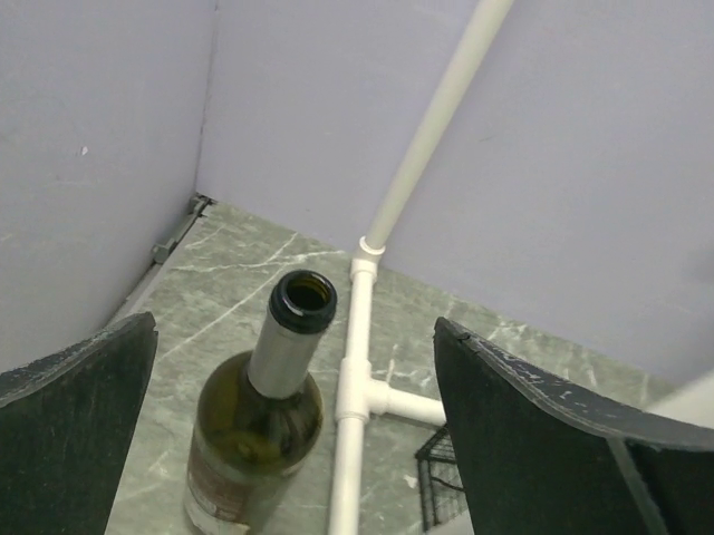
[request] Which is farther from the spot the photo was taken from, pixel 95,307 or the upright olive-green bottle at 260,412?
[reply] pixel 95,307
[request] Give me the range from the camera to pixel 604,156.
[reply] about 0.508 m
[request] Which is nearer to the camera, would you say: pixel 209,30 or pixel 283,362?
[reply] pixel 283,362
